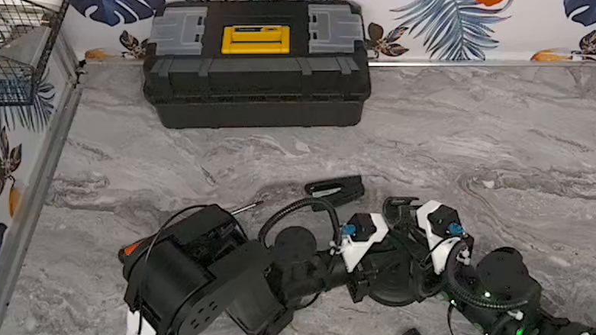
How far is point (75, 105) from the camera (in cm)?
118.5
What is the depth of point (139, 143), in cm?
111.7
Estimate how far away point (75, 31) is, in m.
1.224
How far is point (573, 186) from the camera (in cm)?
104.4
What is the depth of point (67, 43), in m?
1.212
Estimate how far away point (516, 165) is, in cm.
107.9
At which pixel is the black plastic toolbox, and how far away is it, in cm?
(210, 63), 99.3 cm
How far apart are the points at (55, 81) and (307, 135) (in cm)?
56.8
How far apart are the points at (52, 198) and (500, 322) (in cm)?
78.9
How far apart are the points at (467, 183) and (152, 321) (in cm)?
66.6
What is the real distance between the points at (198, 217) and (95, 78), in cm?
73.4
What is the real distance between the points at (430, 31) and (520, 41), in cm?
20.4
